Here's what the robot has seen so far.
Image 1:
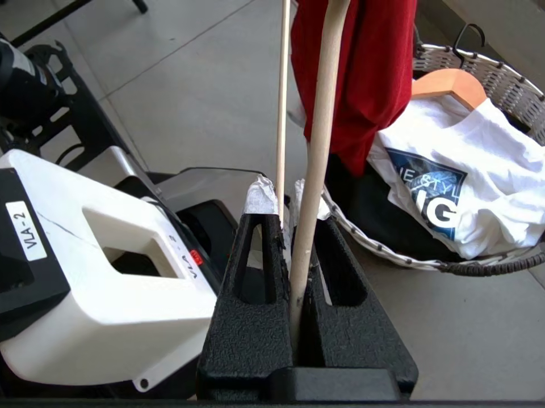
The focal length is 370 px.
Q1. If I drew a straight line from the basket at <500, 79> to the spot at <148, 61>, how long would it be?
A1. My estimate is 91.6 centimetres.

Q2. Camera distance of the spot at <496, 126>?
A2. Roughly 55.3 centimetres.

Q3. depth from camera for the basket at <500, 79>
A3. Roughly 59.5 centimetres from the viewpoint.

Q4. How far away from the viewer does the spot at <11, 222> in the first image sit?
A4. Its depth is about 20.2 centimetres.

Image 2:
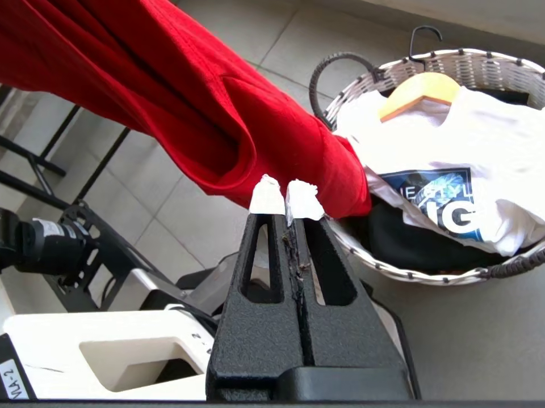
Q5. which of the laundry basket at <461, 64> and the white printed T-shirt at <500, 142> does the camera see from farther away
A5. That's the laundry basket.

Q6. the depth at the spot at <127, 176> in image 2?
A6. Depth: 134.8 centimetres.

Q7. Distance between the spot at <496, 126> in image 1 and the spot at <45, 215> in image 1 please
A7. Roughly 58.5 centimetres.

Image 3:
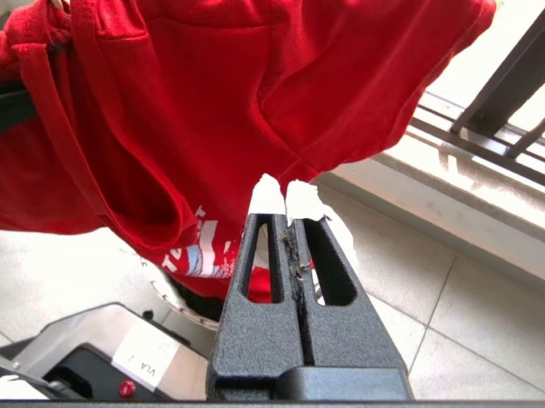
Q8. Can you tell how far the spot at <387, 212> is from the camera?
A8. It's about 110.4 centimetres away.

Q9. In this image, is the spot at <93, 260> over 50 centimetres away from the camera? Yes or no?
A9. Yes.

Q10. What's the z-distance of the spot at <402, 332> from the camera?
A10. Roughly 96.7 centimetres.

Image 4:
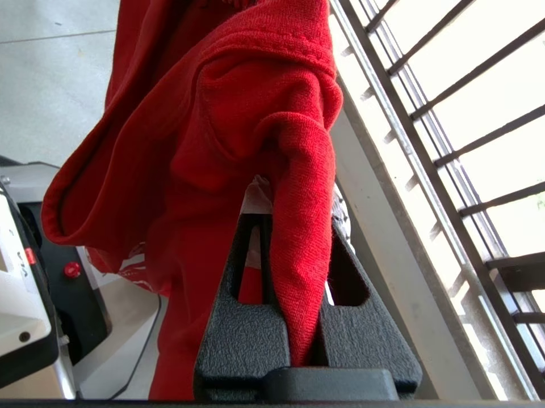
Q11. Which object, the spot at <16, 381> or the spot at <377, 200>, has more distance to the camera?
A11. The more distant is the spot at <377, 200>.

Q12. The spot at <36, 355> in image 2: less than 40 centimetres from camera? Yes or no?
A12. Yes.

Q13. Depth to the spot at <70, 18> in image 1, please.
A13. That's 118.0 centimetres.

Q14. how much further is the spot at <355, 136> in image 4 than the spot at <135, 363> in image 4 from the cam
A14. It's 37.5 centimetres deeper.

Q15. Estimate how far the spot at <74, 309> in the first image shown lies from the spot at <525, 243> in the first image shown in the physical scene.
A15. I get 52.5 centimetres.

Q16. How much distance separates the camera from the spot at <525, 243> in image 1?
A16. Roughly 49.1 centimetres.

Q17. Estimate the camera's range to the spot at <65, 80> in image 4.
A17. About 100.3 centimetres from the camera.

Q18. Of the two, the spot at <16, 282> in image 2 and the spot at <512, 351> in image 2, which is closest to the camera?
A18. Going with the spot at <512, 351> in image 2.

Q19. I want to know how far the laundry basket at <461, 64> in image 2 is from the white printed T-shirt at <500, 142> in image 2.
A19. My estimate is 15.5 centimetres.

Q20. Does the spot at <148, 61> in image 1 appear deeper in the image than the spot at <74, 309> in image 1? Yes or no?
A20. Yes.

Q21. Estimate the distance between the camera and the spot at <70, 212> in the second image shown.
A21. Looks like 65.2 centimetres.

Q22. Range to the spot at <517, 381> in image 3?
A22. Close to 91.6 centimetres.

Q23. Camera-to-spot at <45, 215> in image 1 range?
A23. It's about 22.1 centimetres away.

